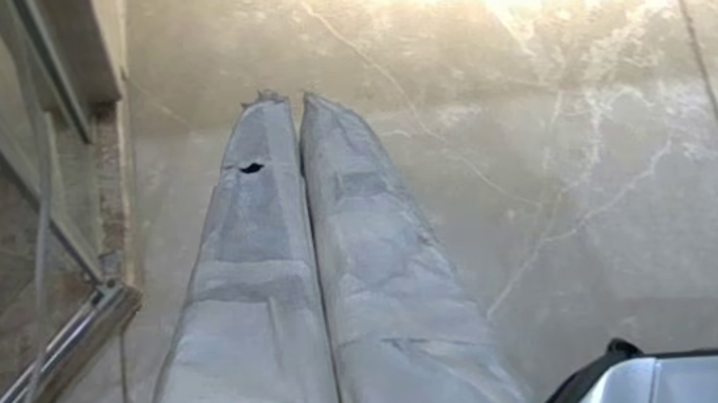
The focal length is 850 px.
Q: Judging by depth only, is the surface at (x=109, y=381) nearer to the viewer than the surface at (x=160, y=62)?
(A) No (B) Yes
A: B
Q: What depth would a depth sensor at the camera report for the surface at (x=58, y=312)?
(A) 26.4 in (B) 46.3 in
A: A
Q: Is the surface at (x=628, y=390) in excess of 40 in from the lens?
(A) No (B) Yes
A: A
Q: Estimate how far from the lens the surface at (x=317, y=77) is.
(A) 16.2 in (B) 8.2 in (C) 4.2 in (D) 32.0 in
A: D
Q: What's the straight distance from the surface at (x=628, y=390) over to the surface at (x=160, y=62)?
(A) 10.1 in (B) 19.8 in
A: B
